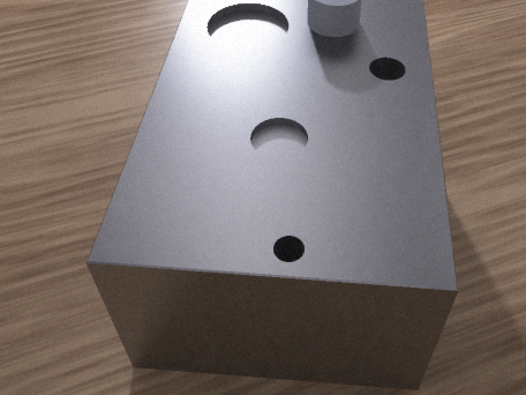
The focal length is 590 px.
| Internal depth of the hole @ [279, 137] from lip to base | 3 millimeters |
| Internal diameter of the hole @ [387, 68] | 15 millimeters |
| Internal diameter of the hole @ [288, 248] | 10 millimeters |
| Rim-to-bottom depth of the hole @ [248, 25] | 4 millimeters |
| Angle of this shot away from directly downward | 39 deg |
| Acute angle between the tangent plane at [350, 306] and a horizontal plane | 90 deg |
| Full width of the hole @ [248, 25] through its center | 37 millimeters |
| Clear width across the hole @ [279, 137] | 21 millimeters |
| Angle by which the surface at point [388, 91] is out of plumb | 90 deg |
